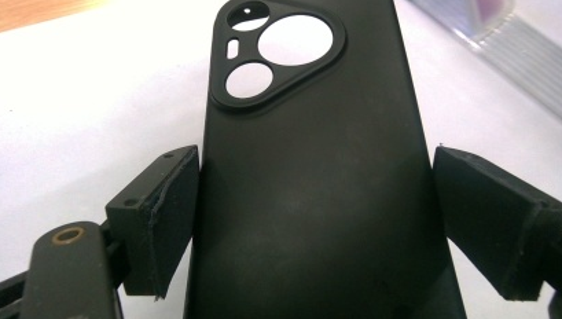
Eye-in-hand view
Of the two, the point at (72, 107) and the black phone case @ (316, 194), which is closest to the camera?
black phone case @ (316, 194)
Work out how far the point at (4, 175) is from the camera's viewpoint. In centimeters, please. Just the number.
15.8
Please compare the point at (484, 109) and the point at (18, 46) and say which is nearer to the camera.
point at (18, 46)
Compute the depth of the point at (133, 109) in camera coordinates. In centimeters, please. Just the number.
18.8
Between the black phone case @ (316, 194) and the point at (4, 175), what's the distance? In centimeters, please. Just the number.
17.2
If I'm looking through this camera, how far away is the point at (561, 186)? In centimeters, please. Just the number.
20.7
How far away from the viewer does the point at (536, 184) sit? In centimeters, please. Just the number.
20.4
Using depth, how far is the point at (484, 109) from the point at (72, 107)? In centimeters, please. Just the number.
29.3
